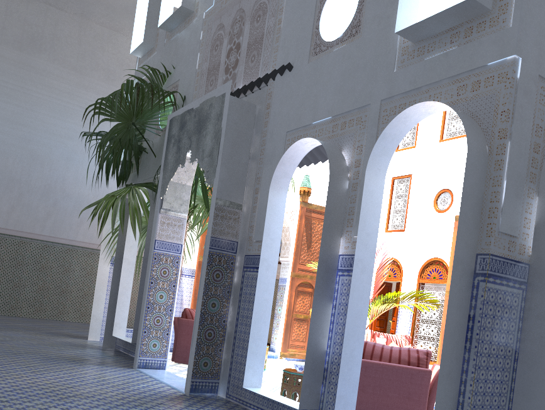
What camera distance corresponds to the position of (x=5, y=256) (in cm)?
898

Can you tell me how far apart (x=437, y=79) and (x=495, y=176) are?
682 millimetres

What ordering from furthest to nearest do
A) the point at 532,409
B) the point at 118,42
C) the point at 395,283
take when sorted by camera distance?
1. the point at 395,283
2. the point at 118,42
3. the point at 532,409

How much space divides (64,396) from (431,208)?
6.82 metres

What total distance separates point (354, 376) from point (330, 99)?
1787 mm

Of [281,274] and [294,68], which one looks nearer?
[294,68]

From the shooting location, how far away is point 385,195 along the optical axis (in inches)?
387

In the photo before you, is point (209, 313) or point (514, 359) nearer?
point (514, 359)

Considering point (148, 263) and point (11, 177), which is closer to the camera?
point (148, 263)

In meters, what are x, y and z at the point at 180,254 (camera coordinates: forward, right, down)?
(5.23, -0.87, 0.47)

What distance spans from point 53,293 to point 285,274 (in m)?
4.02

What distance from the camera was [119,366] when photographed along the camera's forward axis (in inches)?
194

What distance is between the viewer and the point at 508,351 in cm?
247

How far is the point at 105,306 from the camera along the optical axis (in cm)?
705

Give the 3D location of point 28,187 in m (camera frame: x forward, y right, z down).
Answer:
(9.29, -4.05, -0.28)

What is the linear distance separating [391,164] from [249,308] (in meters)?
6.46

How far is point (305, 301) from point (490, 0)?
6445mm

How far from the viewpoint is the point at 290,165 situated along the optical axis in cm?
385

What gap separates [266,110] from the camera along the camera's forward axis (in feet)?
14.4

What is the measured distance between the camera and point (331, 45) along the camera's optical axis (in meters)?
3.84

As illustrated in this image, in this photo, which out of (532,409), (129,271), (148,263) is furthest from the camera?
(129,271)

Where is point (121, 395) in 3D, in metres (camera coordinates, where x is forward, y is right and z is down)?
(3.64, -1.04, 1.30)

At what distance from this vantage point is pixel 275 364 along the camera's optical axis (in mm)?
7586
